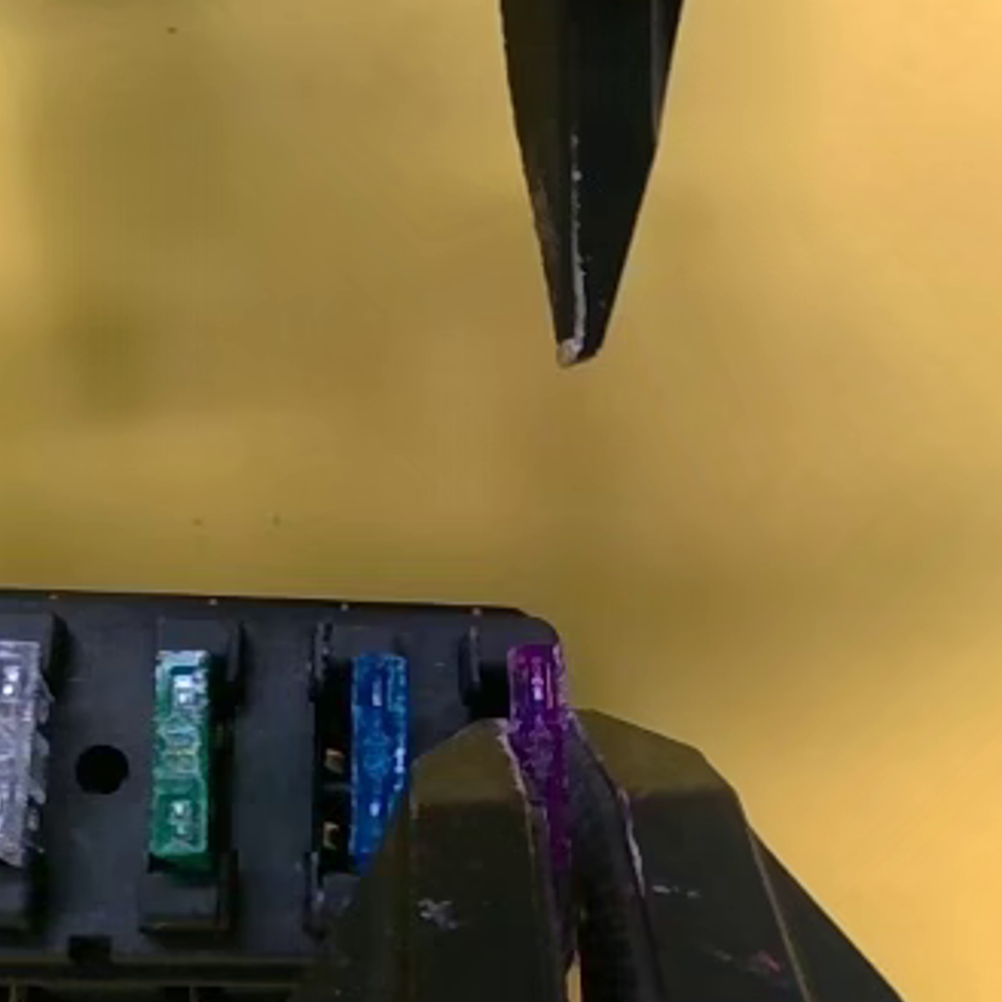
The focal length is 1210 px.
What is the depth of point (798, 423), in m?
0.159
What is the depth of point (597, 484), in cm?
15.2
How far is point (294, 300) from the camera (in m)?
0.154
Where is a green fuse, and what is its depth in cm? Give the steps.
Location: (178, 808)
Opposite edges: (181, 652), (181, 869)
Apparent size = 869 - 652 = 217 px
Actual size ≈ 1.9 cm
Distance from the camera = focal length × actual size / apparent size = 1210 × 1.9 / 217 = 10.6 cm
